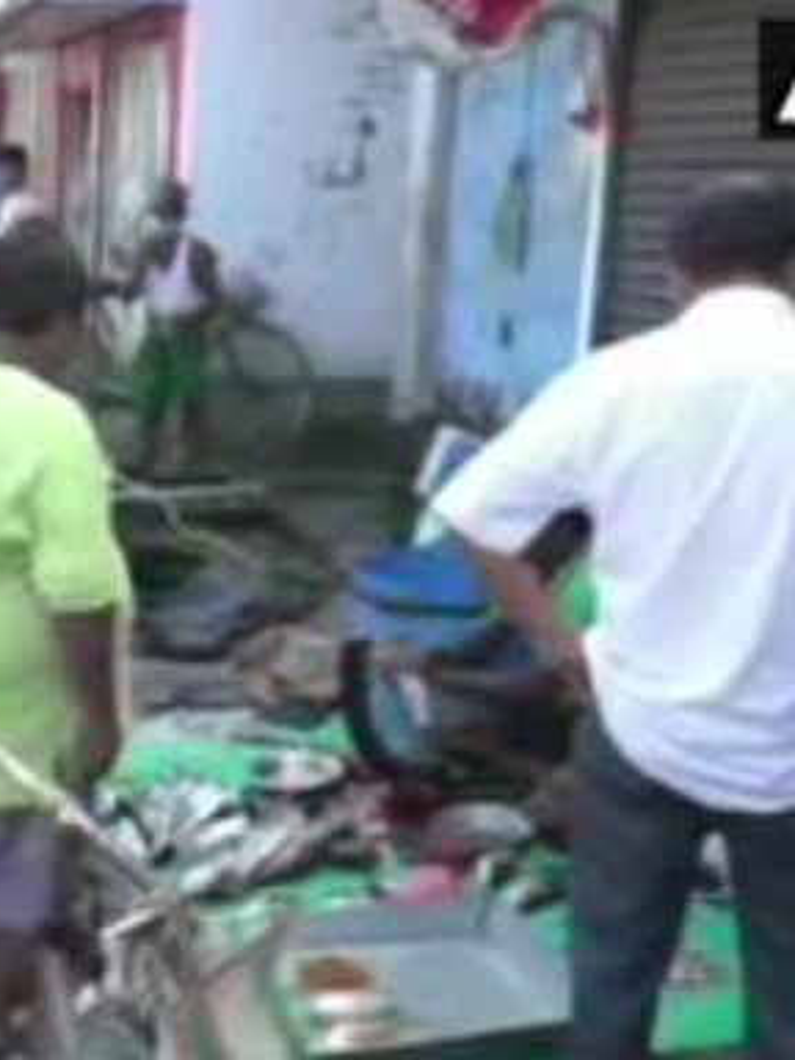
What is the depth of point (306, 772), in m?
7.05
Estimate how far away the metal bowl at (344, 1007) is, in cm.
493.4
